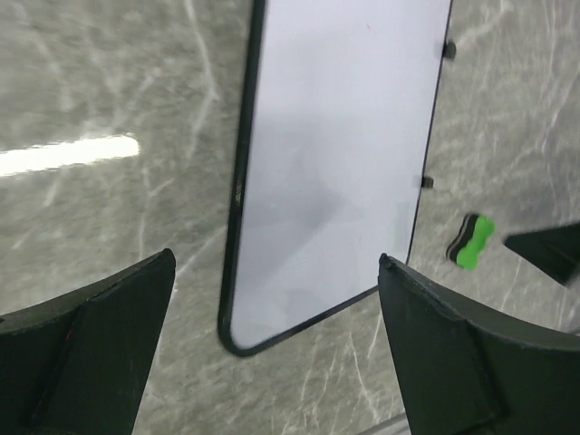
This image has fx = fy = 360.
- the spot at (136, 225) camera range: 33.0 cm
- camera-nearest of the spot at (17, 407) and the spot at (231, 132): The spot at (17, 407)
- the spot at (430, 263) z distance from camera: 46.1 cm
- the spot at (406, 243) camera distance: 43.4 cm
